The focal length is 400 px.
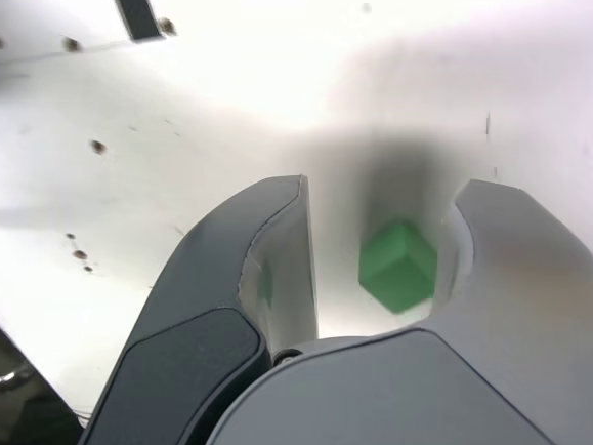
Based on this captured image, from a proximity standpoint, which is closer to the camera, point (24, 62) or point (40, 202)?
point (24, 62)

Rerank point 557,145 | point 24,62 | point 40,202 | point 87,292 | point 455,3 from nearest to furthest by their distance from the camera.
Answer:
point 455,3 < point 557,145 < point 24,62 < point 40,202 < point 87,292

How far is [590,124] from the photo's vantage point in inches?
8.56

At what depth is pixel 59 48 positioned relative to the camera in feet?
0.797

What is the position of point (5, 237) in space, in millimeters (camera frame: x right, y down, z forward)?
(-257, 13, 354)

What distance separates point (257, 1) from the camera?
0.210 m

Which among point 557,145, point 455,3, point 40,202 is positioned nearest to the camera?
point 455,3

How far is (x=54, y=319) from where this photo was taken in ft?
1.373

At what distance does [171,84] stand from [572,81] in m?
0.226

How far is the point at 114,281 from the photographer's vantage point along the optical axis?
36.5 cm

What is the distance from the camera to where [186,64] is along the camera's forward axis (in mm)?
236

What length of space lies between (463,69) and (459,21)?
25 mm

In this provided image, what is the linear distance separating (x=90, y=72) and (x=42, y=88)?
40mm

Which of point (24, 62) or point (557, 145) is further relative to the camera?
point (24, 62)

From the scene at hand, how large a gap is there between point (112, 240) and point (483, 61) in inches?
11.80

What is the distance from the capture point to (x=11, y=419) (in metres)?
0.875

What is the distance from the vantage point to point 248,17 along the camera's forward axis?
215mm

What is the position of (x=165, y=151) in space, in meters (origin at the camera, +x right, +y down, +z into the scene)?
(-0.090, -0.049, 0.274)

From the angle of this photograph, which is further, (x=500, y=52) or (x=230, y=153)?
(x=230, y=153)

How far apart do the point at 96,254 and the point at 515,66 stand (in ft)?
1.115

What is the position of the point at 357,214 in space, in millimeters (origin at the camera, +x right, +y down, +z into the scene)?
(43, -5, 278)

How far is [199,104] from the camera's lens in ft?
0.819

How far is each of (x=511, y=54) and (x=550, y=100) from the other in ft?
0.116
